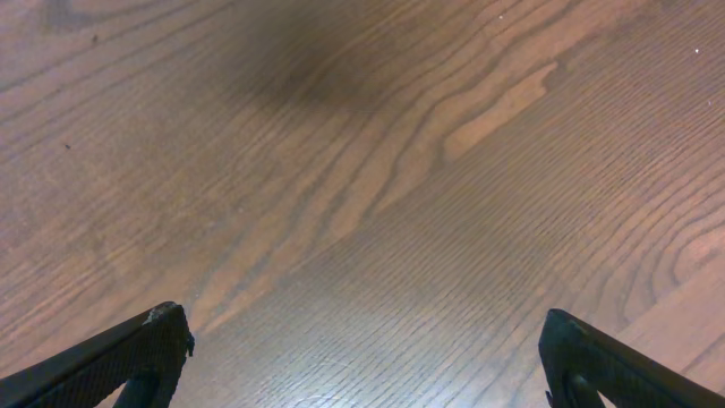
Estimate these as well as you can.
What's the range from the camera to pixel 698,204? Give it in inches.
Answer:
11.4 in.
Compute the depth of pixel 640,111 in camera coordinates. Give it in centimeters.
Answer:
29.4 cm.
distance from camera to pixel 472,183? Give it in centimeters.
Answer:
28.4 cm.
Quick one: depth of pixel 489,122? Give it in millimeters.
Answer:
289 mm.
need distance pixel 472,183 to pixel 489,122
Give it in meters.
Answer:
0.050 m.
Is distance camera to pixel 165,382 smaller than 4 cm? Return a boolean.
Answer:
False
